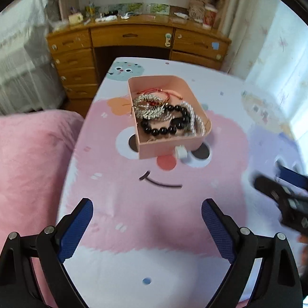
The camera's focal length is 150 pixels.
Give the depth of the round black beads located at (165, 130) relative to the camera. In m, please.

0.249

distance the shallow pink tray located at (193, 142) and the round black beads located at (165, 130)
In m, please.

0.052

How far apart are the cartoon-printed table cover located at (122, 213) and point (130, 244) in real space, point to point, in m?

0.051

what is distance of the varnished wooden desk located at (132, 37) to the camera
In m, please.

0.654

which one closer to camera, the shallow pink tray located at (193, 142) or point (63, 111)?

shallow pink tray located at (193, 142)

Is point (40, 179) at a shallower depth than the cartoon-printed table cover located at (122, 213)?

No

